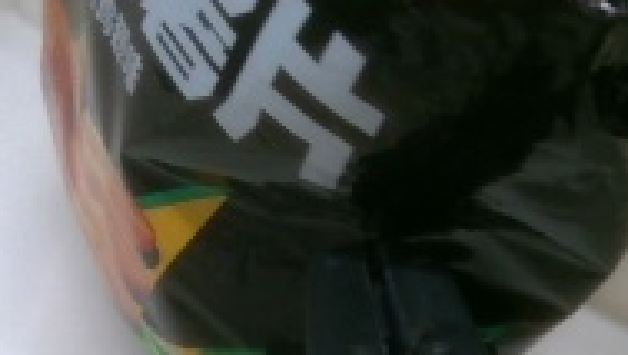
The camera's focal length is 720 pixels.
distant one of point 480,164, point 583,313: point 583,313
point-to-point distance point 413,101–point 184,164: 1.3 inches
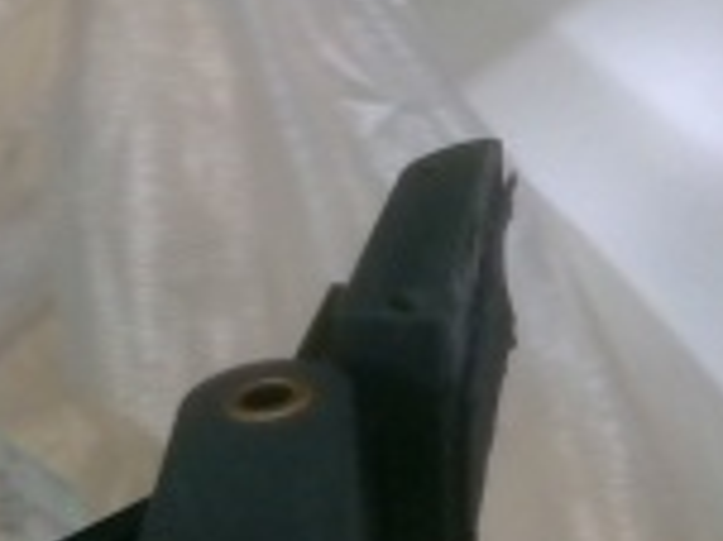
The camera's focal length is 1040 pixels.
distant one of point 682,35, point 237,375: point 682,35
point-to-point distance point 667,452–point 428,442: 7.3 inches
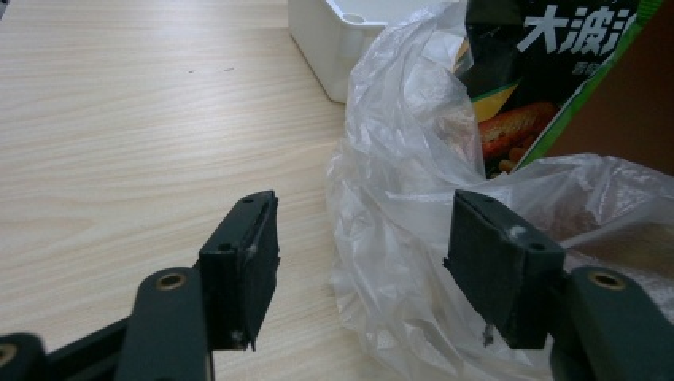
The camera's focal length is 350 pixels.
distant one of point 414,289, point 496,42: point 496,42
point-to-point distance point 92,69–point 414,289: 12.3 inches
